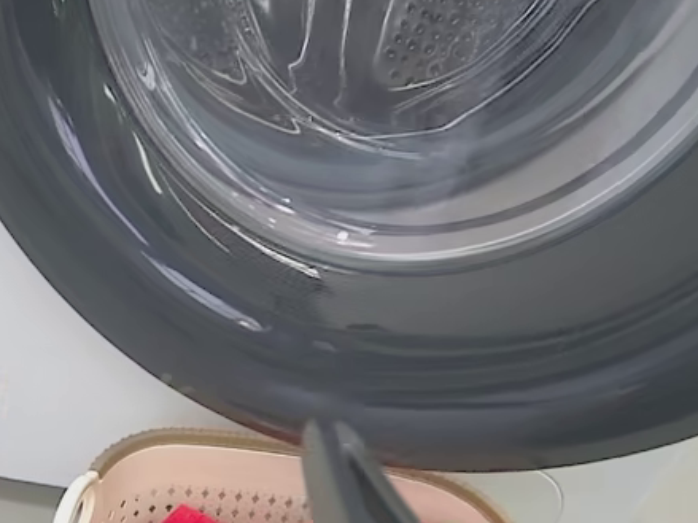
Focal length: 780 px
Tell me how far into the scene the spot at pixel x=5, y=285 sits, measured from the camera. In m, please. 0.477 m.
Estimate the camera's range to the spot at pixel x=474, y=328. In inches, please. 18.0 in.
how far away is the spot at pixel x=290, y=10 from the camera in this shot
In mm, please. 449 mm.
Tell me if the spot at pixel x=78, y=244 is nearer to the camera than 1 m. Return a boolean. True
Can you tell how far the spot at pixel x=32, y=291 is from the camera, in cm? 48.0 cm.
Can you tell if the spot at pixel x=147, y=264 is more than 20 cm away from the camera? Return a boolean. True
